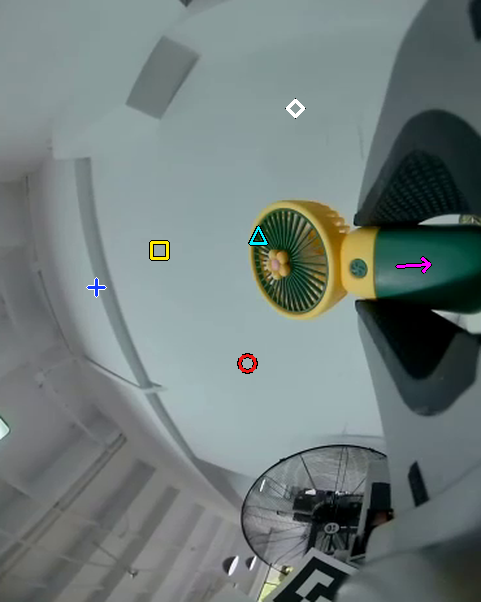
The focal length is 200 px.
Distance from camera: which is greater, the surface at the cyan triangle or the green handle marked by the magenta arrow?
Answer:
surface at the cyan triangle
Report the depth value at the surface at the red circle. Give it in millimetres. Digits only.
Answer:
717
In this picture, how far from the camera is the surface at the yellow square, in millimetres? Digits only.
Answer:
648
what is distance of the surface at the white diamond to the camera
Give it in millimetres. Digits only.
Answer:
301
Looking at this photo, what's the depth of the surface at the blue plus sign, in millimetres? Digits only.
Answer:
836
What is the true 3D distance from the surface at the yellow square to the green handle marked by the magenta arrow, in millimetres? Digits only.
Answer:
709
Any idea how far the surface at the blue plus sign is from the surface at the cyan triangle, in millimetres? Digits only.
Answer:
994
